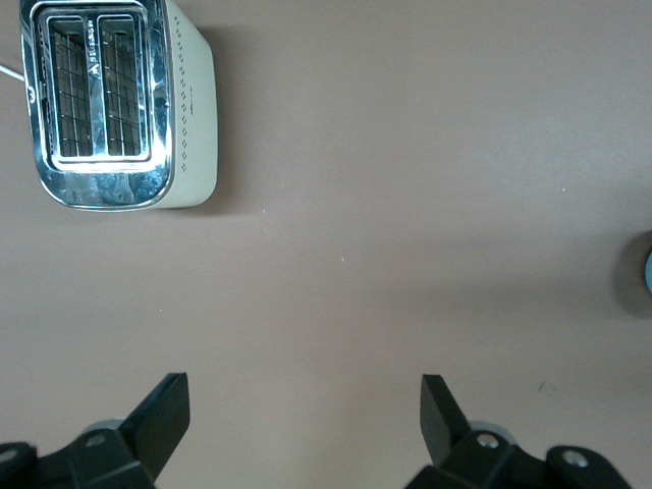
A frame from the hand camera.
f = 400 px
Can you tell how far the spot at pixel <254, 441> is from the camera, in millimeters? 639 mm
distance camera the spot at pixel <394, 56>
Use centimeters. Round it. 56 cm
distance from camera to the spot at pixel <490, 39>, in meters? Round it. 0.56 m
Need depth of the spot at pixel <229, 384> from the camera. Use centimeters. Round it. 63 cm
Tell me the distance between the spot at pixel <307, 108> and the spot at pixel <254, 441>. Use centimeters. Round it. 53 cm
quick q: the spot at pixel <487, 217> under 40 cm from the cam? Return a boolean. false
